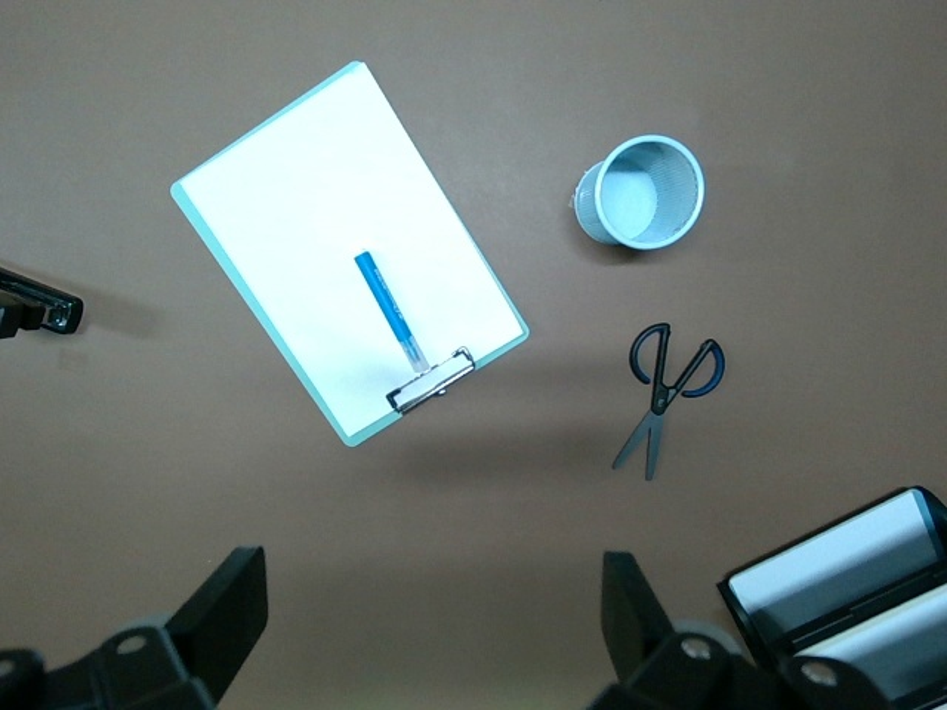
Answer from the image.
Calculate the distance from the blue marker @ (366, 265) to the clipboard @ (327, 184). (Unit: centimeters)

Roughly 9 cm.

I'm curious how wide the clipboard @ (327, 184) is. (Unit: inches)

Best guess: 9 in.

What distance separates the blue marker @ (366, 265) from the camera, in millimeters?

Estimated at 548 mm.

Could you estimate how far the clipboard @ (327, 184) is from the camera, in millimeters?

548 mm.

